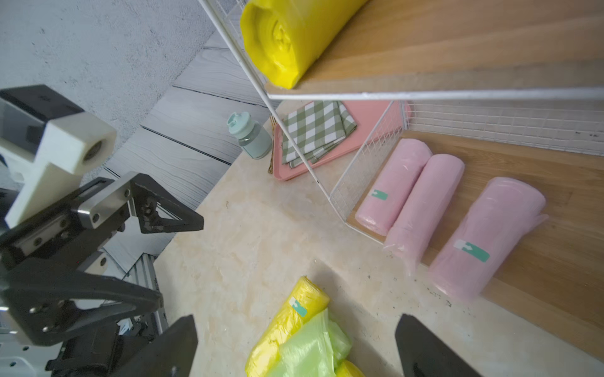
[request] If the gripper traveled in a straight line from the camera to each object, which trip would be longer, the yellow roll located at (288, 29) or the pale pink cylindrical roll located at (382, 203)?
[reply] the pale pink cylindrical roll
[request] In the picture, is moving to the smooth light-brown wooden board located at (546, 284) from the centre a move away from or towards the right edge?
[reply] towards
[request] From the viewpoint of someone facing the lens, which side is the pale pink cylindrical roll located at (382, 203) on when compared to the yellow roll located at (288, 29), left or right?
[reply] left
